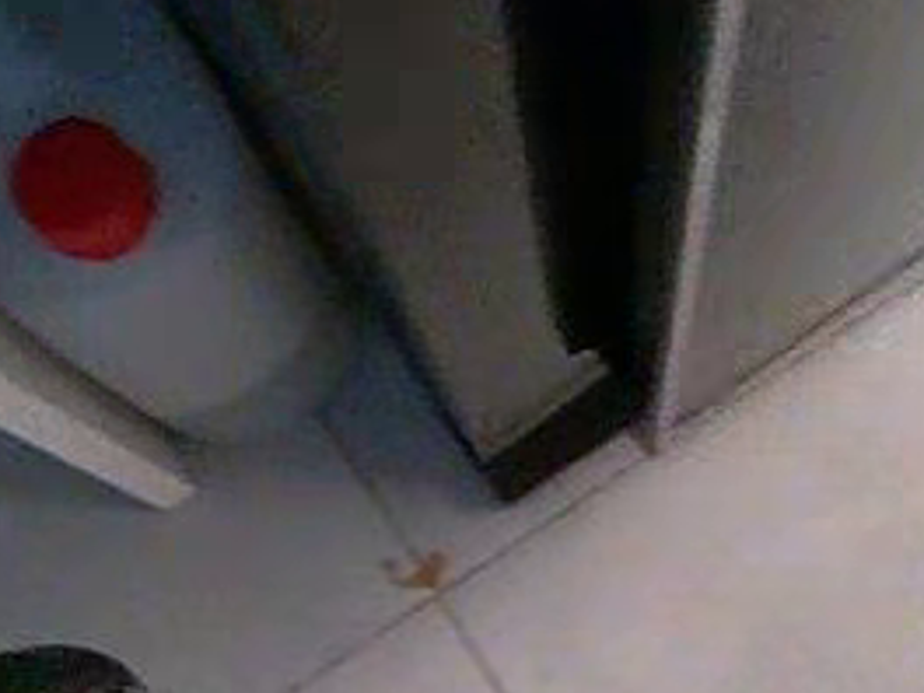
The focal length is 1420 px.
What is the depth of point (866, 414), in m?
0.642
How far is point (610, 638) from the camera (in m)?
0.645
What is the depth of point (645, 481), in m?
0.650
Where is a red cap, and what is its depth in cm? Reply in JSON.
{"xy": [85, 187], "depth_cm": 44.9}
